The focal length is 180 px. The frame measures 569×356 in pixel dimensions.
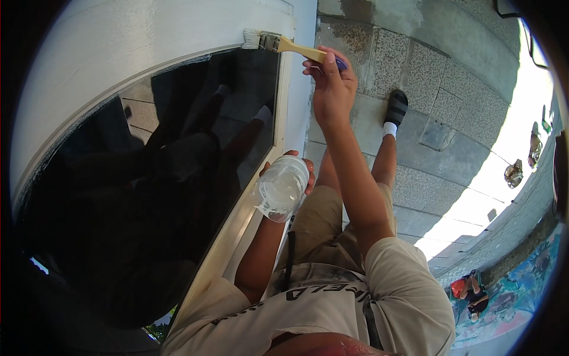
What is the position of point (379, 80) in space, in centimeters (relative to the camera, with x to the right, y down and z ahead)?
(49.2, -52.4, 80.4)

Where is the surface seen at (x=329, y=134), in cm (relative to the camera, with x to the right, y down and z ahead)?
(7.1, -7.4, 31.1)

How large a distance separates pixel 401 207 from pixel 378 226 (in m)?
1.266

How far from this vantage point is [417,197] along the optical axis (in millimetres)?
1227

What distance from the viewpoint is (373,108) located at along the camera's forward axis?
922 mm

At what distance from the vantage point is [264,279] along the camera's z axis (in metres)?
0.419

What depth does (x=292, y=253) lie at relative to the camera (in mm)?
499

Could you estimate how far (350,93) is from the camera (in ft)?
0.836

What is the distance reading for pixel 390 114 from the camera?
0.854 meters

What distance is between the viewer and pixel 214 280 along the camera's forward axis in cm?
34.7

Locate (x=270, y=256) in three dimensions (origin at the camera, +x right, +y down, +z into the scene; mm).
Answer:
(-48, 206, 436)

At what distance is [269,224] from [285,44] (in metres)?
0.379

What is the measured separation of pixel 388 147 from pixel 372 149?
0.335 metres

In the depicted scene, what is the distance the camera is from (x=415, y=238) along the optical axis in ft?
5.136

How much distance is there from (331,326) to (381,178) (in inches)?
25.25

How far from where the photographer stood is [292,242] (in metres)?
0.536
